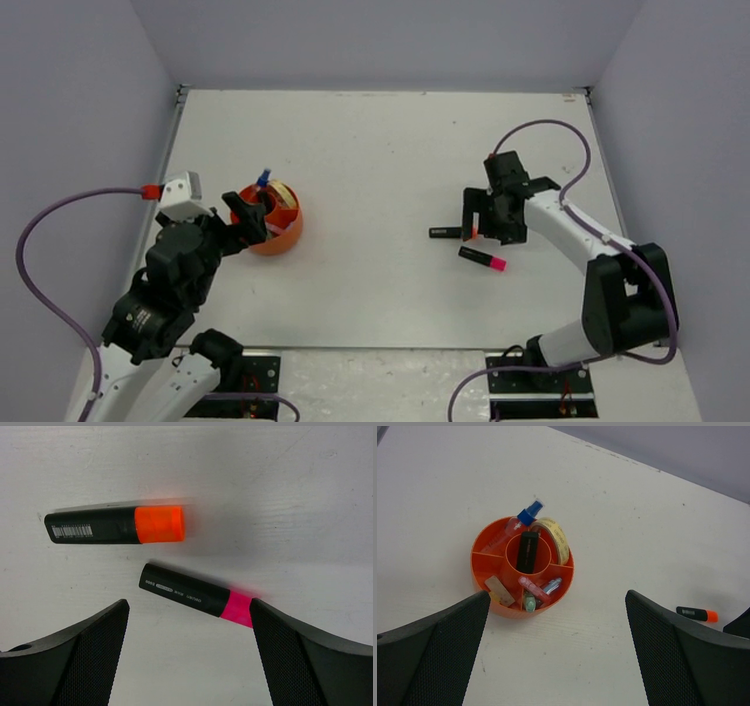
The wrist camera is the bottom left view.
fingers to the orange-ended highlighter @ column 116, row 525 how far
I need it in centimeters. Number only.
Answer:
7.2
Which direction and how far sideways to align the fingertips with the pink-ended highlighter @ column 198, row 595? I need it in centimeters. Number only. Count left as positive.
Answer:
-0.7
From this vantage point, how far off is the pink-ended highlighter @ column 198, row 595? I need it in centimeters. Number only.
Answer:
18.4
